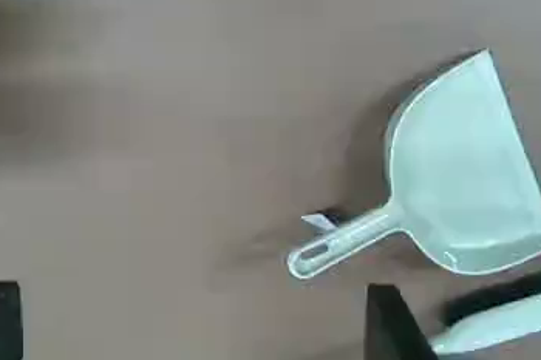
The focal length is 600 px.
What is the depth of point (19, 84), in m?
0.67
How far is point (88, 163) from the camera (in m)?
0.67
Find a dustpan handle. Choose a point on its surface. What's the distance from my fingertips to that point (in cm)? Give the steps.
Where the fingertips would meet: at (198, 294), depth ~ 15.6 cm
Dustpan handle: at (328, 249), depth ~ 63.0 cm
Forward = object depth - fingertip depth = 63.0 - 15.6 = 47.4 cm
Right of the fingertips ~ 11.2 cm
Down from the fingertips ~ 10.7 cm
Total distance = sqrt(forward**2 + right**2 + down**2) = sqrt(47.4**2 + 11.2**2 + 10.7**2) = 49.9 cm
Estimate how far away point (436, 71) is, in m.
0.66
